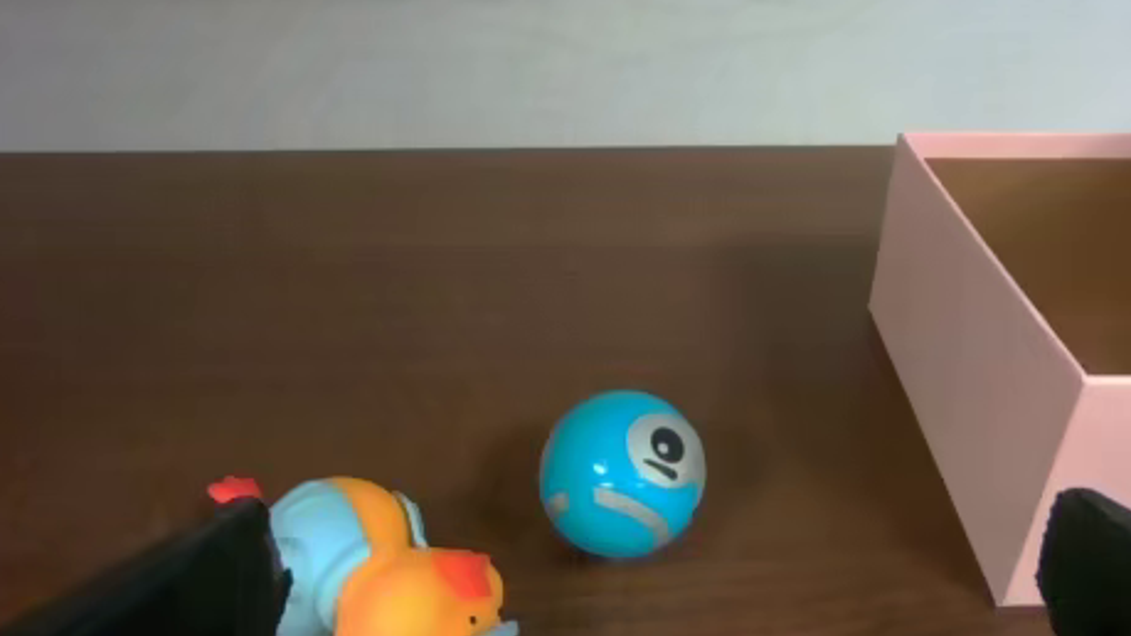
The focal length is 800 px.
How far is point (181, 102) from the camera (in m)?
0.584
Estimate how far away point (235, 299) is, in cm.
43.3
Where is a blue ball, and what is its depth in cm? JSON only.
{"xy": [622, 472], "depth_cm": 25.9}
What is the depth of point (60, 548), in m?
0.291
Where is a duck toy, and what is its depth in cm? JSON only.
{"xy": [385, 585], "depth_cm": 22.0}
